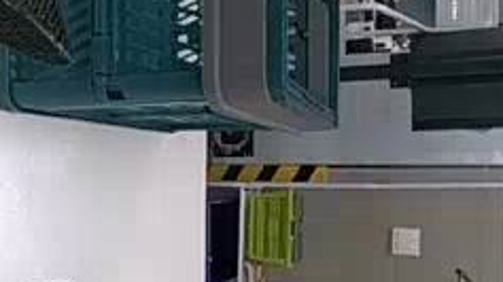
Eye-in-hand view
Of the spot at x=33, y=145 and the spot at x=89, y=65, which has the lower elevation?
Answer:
It's the spot at x=33, y=145.
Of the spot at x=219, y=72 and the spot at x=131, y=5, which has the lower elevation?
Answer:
It's the spot at x=131, y=5.
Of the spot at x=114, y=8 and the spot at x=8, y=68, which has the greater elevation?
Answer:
It's the spot at x=114, y=8.
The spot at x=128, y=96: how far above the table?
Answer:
It's 12.3 centimeters up.
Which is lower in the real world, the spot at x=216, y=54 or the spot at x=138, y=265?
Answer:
It's the spot at x=138, y=265.
